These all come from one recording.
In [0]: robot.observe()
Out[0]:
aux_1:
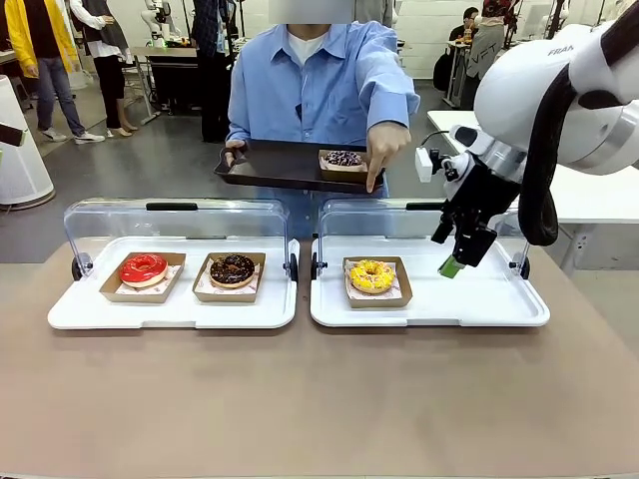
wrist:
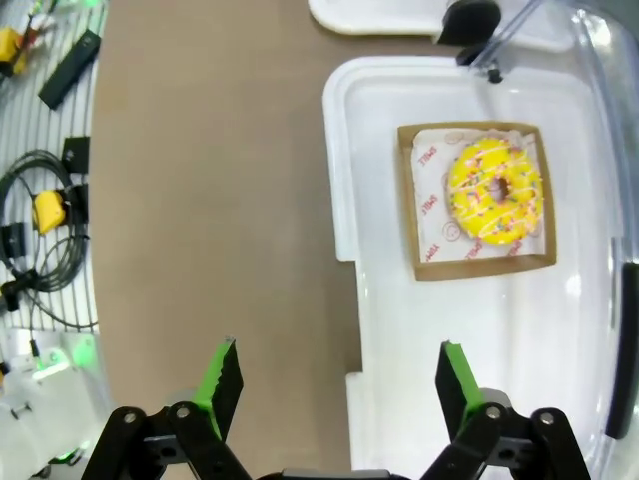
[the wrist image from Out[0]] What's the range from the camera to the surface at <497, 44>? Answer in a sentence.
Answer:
It's about 23.6 cm away.
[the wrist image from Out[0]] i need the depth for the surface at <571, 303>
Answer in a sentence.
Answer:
It's roughly 31.3 cm from the lens.
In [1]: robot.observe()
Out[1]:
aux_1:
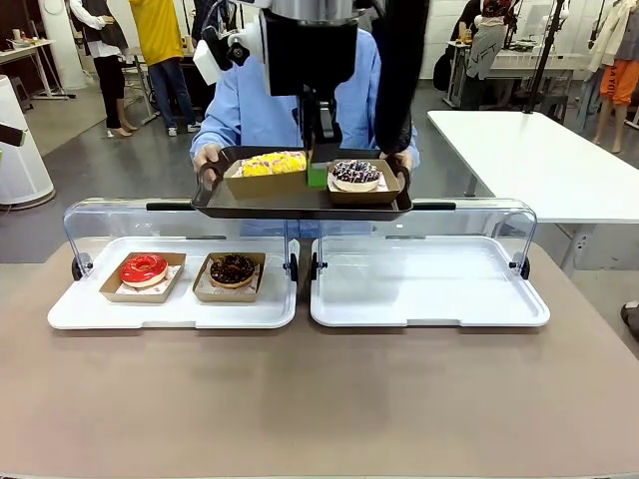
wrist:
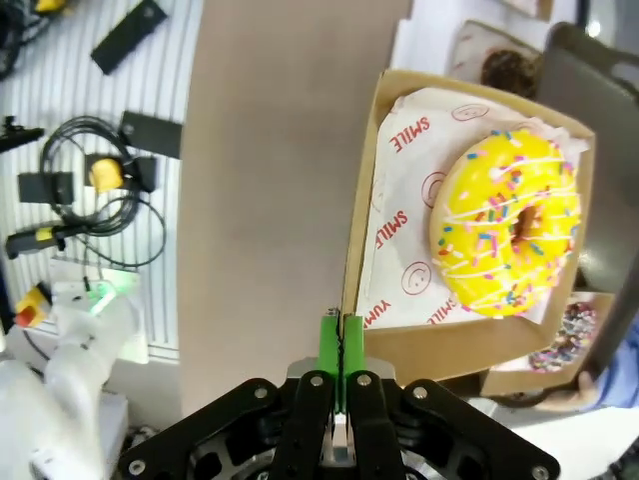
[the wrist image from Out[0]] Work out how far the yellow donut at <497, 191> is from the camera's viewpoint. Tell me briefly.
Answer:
28.3 cm or so.
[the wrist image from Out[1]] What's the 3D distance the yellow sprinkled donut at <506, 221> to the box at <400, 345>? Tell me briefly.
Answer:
Approximately 7.8 cm.
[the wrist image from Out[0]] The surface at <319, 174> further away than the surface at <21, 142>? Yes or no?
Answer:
no
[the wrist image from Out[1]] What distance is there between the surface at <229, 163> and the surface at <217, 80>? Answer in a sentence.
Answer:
My estimate is 11.3 cm.
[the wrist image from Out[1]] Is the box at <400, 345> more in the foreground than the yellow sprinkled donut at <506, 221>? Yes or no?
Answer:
no
